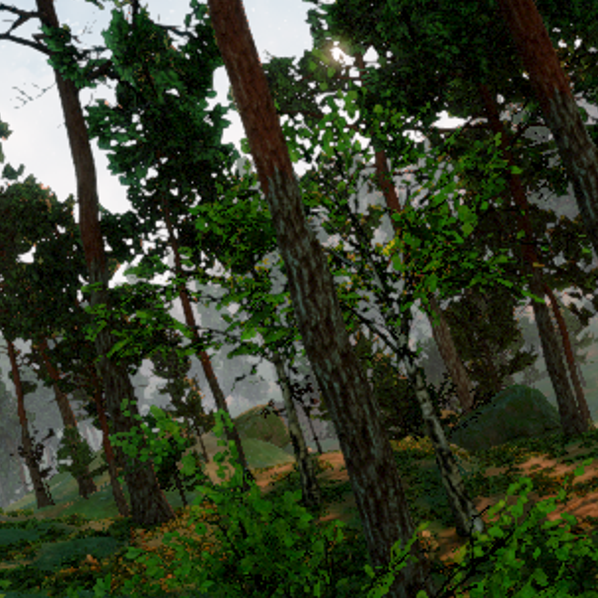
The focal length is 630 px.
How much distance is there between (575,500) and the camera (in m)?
15.9

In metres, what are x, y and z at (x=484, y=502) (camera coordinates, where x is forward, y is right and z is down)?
(18.68, 5.66, 6.14)

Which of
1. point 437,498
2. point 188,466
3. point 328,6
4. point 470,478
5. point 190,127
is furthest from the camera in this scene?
point 190,127

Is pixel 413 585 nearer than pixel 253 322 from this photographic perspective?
Yes

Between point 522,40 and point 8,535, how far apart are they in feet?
64.6

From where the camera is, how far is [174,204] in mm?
33496

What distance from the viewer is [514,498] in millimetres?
17958

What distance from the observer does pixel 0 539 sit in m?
19.5

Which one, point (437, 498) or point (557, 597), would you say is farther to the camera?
point (437, 498)

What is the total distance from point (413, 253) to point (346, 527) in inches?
353

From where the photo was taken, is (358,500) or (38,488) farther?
(38,488)

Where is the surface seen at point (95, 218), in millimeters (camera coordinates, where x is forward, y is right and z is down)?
(23191, -7067, -2880)

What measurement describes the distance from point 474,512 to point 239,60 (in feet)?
40.2

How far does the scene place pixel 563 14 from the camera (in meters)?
22.4

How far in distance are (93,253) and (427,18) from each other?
1380 cm

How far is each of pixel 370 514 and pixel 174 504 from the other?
4266cm

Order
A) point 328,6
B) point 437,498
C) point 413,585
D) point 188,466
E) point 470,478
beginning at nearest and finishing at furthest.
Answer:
point 188,466 < point 413,585 < point 328,6 < point 437,498 < point 470,478

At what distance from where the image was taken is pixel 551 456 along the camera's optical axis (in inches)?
877

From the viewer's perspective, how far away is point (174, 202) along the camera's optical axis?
3439cm

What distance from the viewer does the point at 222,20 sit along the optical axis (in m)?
12.6

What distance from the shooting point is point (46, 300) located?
4441 centimetres

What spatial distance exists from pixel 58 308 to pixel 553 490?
33.0 m

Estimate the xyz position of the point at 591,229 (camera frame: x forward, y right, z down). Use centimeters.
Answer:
(1226, 596, -141)
